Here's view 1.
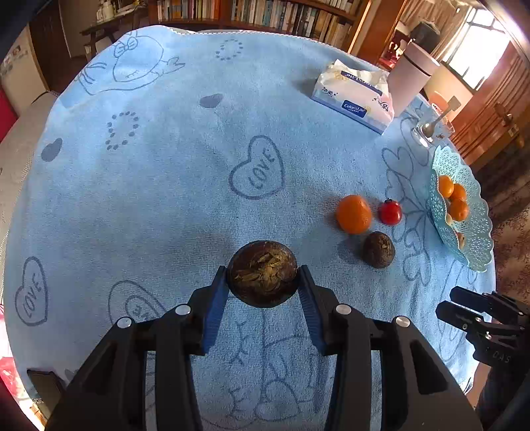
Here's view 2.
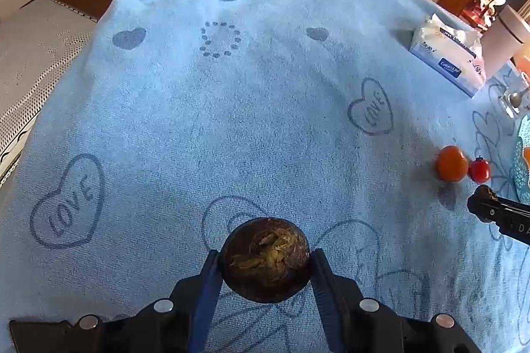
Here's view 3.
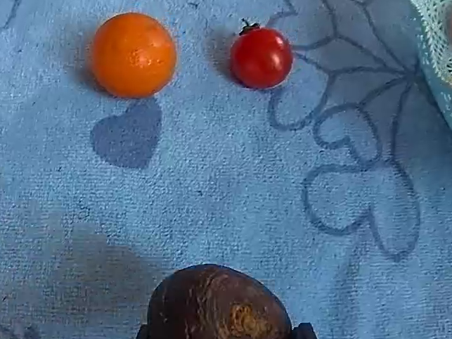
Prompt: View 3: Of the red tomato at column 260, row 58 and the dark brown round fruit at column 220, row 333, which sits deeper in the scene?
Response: The red tomato.

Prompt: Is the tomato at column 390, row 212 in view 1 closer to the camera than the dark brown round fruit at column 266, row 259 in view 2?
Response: No.

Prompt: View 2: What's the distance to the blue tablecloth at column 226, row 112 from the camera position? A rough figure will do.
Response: 230 millimeters.

